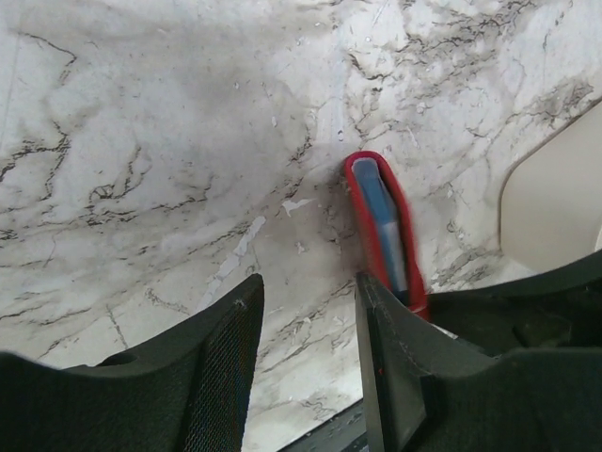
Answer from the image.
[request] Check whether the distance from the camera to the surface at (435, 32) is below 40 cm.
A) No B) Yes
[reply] B)
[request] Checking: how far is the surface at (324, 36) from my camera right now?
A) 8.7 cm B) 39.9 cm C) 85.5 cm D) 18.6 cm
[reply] D)
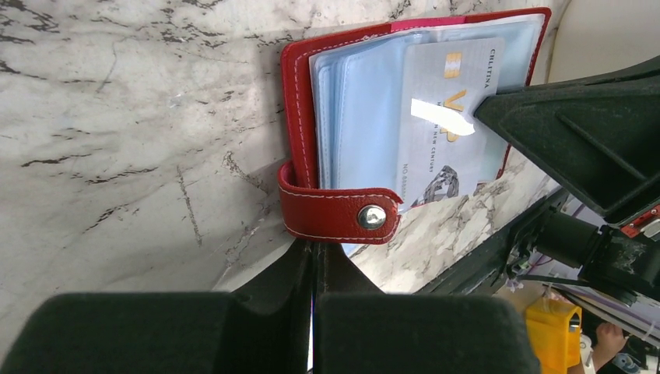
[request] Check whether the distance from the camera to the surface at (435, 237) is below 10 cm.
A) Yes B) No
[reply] B)
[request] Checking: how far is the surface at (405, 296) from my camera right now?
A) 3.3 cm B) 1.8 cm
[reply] A)
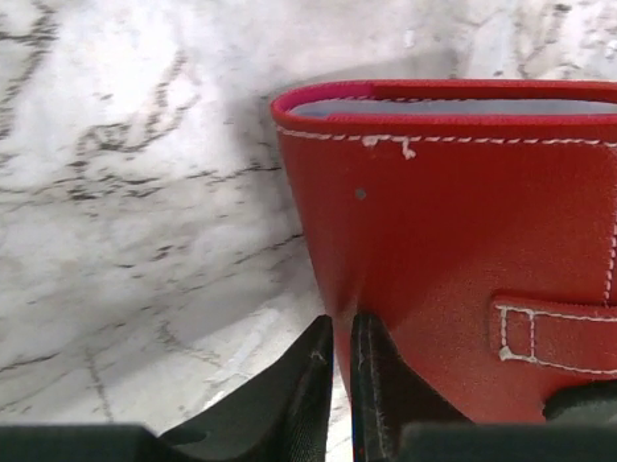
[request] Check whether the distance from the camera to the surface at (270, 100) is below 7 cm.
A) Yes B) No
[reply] B)
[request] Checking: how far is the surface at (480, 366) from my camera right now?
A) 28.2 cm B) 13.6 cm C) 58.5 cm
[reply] B)
